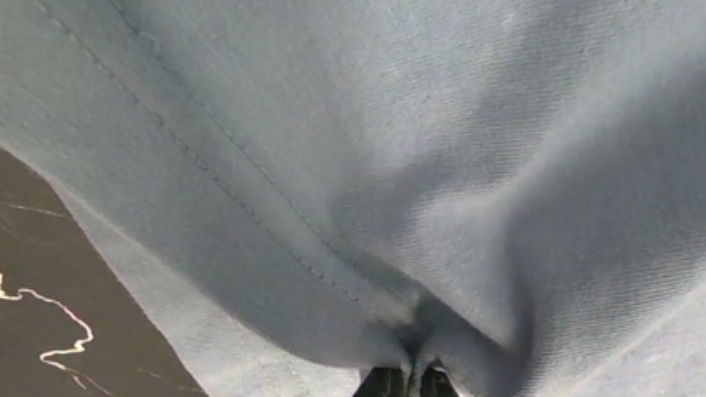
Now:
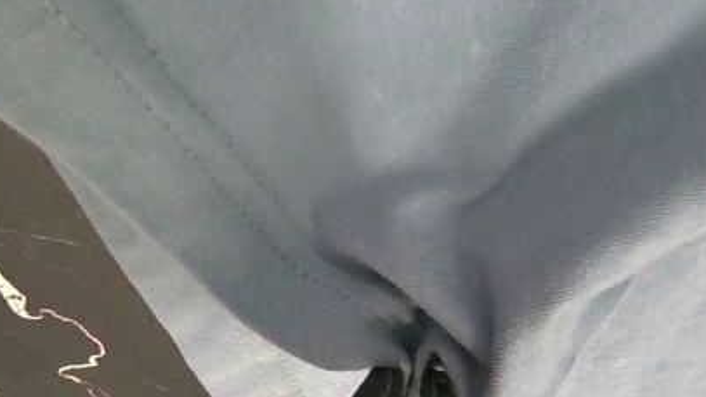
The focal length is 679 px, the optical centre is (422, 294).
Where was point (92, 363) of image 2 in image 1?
[79, 348]
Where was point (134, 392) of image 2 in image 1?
[125, 380]
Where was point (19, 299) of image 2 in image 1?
out of view
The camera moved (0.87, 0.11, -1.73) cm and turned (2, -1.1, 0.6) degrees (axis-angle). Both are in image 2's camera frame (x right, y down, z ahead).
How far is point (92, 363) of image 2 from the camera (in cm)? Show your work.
In image 1: (79, 348)
Lens distortion: small
With the camera's turn undone = (79, 348) rotated by (-2, 1.1, -0.6) degrees = (95, 375)
Parallax in y = 375 - 363 = 12 px
Pixels from centre = 375 - 294 = 81 px
Depth = (focal length * move down - pixels from centre * move ahead) / parallax = (679 * 0.11 - 81 * (-1.73)) / 12 = (74.69 - (-140.13)) / 12 = 214.82 / 12 = 17.9 cm
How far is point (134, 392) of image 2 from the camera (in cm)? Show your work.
In image 1: (125, 380)
Lens distortion: small
With the camera's turn undone = (125, 380) rotated by (-2, 1.1, -0.6) degrees = (140, 406)
Parallax in y = 406 - 392 = 14 px
Pixels from centre = 406 - 294 = 112 px
Depth = (focal length * move down - pixels from centre * move ahead) / parallax = (679 * 0.11 - 112 * (-1.73)) / 14 = (74.69 - (-193.76)) / 14 = 268.45 / 14 = 19.2 cm
